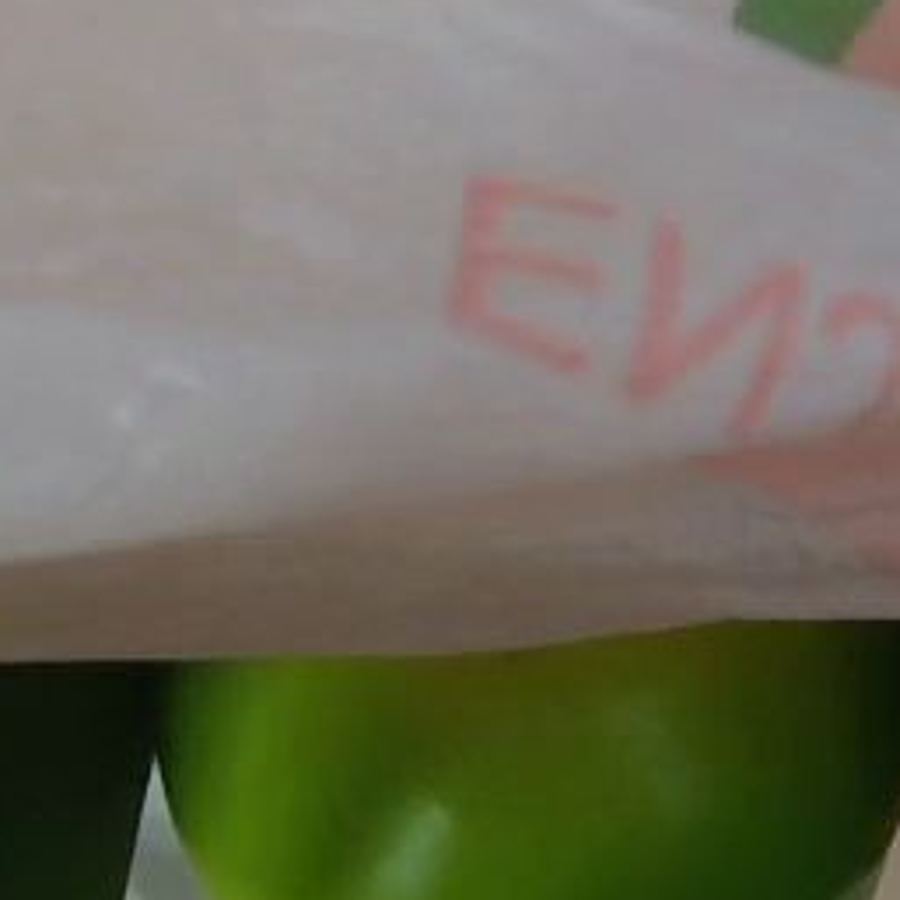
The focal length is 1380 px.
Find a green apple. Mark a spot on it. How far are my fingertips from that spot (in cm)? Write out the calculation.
Where the fingertips would meet: at (553, 423), depth ≈ 14.9 cm
Green apple: at (541, 856), depth ≈ 10.9 cm
Ahead = object depth - fingertip depth = 10.9 - 14.9 = -4.0 cm
Right of the fingertips ≈ 0.0 cm
Down from the fingertips ≈ 3.0 cm
Distance = sqrt(ahead^2 + right^2 + down^2) = sqrt((-4.0)^2 + 0.0^2 + 3.0^2) = 5.0 cm
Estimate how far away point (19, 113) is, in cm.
8.6
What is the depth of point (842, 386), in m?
0.09
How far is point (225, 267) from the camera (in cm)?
8.2
